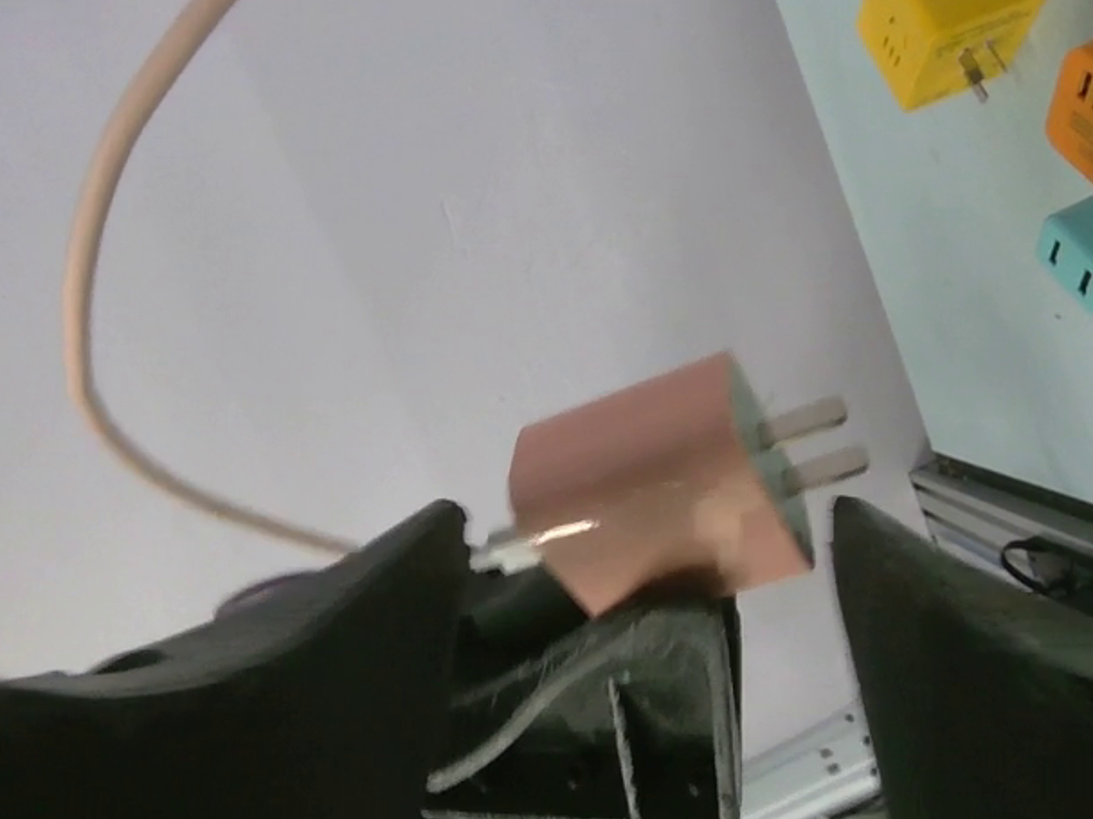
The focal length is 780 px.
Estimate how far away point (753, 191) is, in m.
0.736
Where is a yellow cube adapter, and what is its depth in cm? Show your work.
Position in the image: (940, 35)
Edges: (868, 50), (1016, 50)
Span in the image = 1016 - 868 = 148 px
Real span ≈ 7.1 cm
Depth = focal length · real span / span in the image = 780 · 7.1 / 148 = 37.4 cm
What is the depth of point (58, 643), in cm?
72.6
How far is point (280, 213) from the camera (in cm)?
69.6
